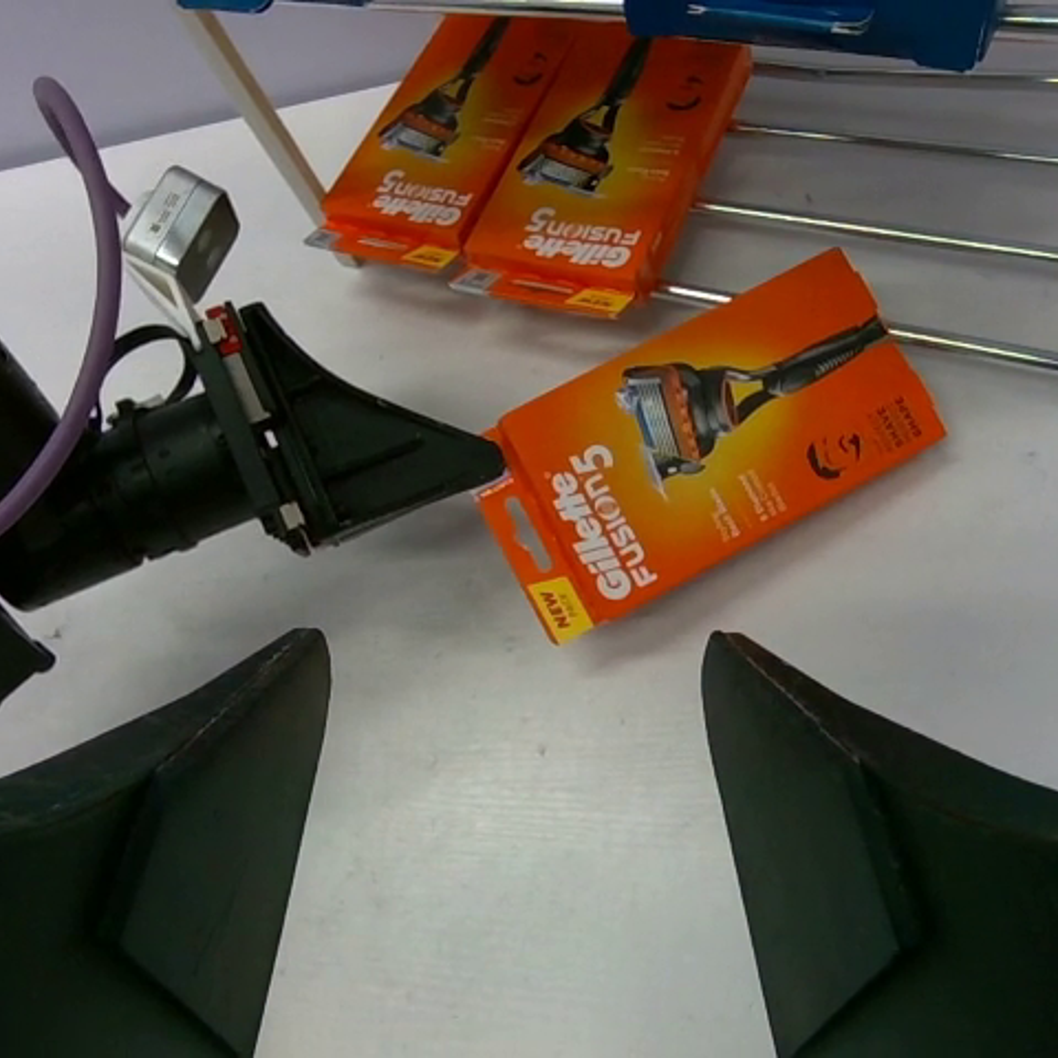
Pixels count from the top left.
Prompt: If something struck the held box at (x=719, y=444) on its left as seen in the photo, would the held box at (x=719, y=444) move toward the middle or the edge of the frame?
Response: the edge

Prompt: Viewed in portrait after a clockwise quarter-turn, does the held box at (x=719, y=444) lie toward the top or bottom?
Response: bottom

